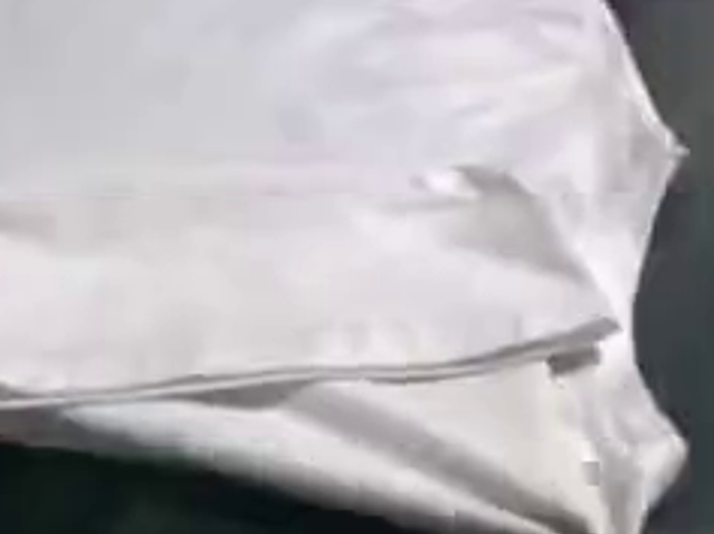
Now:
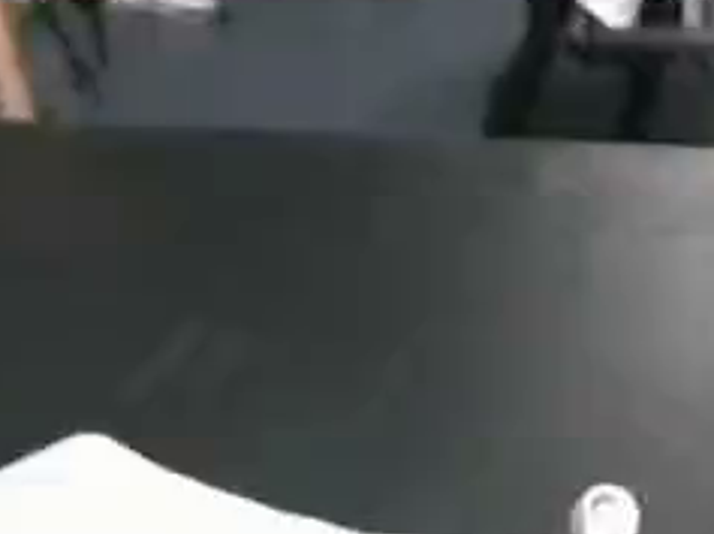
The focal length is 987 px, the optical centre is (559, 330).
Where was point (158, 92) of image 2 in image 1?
out of view
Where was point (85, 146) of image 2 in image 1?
out of view
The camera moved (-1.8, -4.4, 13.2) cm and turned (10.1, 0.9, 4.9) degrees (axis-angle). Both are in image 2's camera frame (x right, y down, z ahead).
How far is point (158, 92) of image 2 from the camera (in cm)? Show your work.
Same point in image 1: out of view, so can't triangulate
Estimated depth ≈ 333.5 cm
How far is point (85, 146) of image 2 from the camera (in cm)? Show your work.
Same point in image 1: out of view, so can't triangulate
Estimated depth ≈ 48.8 cm
